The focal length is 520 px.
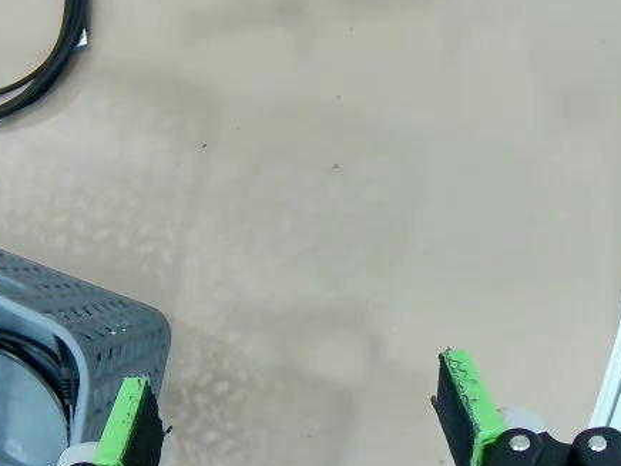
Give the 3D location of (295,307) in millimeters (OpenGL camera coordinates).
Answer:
(-9, -45, -310)

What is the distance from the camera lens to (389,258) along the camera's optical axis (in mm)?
307

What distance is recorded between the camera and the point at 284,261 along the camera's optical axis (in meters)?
0.311

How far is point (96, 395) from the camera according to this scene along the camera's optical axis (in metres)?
0.201

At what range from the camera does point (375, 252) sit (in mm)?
307

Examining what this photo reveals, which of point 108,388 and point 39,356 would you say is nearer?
point 108,388

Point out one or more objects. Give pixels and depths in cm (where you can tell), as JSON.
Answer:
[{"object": "cable", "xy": [3, 17]}, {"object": "basket", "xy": [114, 329], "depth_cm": 23.6}]

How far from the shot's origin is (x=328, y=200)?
31.0 cm

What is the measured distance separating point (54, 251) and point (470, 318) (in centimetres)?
27.5

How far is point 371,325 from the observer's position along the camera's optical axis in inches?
12.08

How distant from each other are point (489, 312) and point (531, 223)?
0.061 metres

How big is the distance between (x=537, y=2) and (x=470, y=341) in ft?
0.748

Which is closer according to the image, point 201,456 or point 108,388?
point 108,388

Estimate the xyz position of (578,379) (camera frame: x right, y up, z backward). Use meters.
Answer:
(0.175, -0.097, -0.297)

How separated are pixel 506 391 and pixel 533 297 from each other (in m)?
0.062

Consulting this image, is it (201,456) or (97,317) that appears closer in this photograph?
(97,317)

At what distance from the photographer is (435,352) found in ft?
0.997

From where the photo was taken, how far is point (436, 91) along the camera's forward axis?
30.6 centimetres
